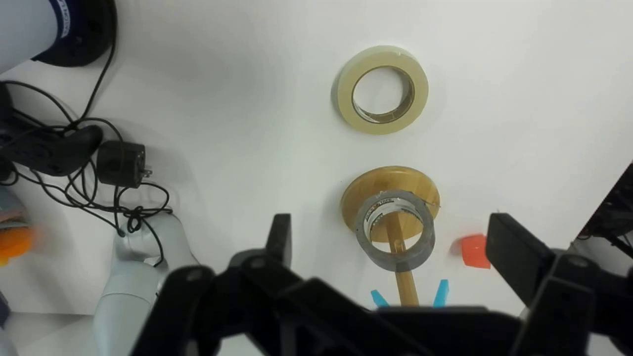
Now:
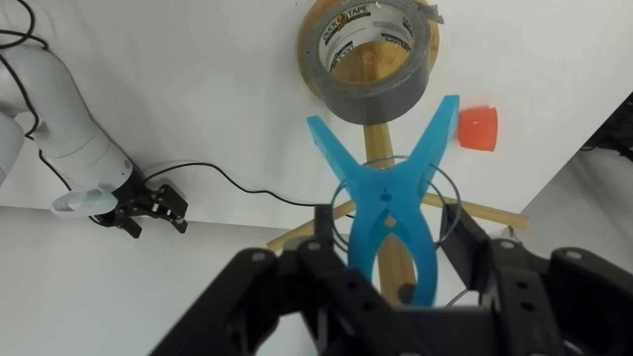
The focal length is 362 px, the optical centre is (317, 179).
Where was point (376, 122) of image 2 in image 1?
[403, 270]
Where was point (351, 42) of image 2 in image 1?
[381, 213]
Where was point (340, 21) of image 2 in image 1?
[375, 206]
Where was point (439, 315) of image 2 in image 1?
on the gripper
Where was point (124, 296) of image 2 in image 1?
out of view
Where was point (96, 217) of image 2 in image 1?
hidden
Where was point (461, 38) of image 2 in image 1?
[456, 194]
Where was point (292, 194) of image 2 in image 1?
hidden
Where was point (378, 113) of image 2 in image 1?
[404, 266]
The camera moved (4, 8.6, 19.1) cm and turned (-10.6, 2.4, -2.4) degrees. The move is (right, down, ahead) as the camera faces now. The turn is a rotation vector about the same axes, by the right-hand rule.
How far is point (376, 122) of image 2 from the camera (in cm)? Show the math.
Same point in image 1: (403, 270)
Lens distortion: small
Without the rotation = (403, 270) rotated by (10.6, -2.4, 2.4) degrees = (382, 204)
Shift in y = 204 - 122 = 82 px
Pixels from centre = 204 - 179 = 25 px
Depth = (focal length * move down - pixels from centre * move ahead) / shift = (362 * 8.6 - 25 * 19.1) / 82 = (3113.2 - 477.5) / 82 = 2635.7 / 82 = 32.1 cm
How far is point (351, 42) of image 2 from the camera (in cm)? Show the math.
Same point in image 1: (381, 213)
Lens distortion: small
Without the rotation = (381, 213) rotated by (10.6, -2.4, 2.4) degrees = (365, 148)
Shift in y = 148 - 42 = 106 px
Pixels from centre = 148 - 179 = -31 px
Depth = (focal length * move down - pixels from centre * move ahead) / shift = (362 * 8.6 - (-31) * 19.1) / 106 = (3113.2 - (-592.1)) / 106 = 3705.3 / 106 = 35.0 cm
